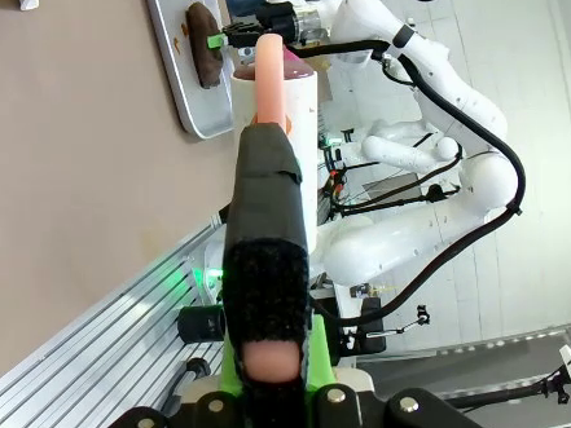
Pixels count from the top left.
As for pixel (167,76) and pixel (459,214), the farther away is pixel (459,214).
Along the optical axis, pixel (137,168) is offset behind pixel (8,36) by 0.22 m.
The distance between the lens and pixel (473,387) is 3.80 m.
Between pixel (167,76) and pixel (459,214), the distance is 0.60 m.
Looking through the camera, pixel (89,136) is about 0.54 m away.
The distance between the lens and pixel (541,5) is 3.09 m.
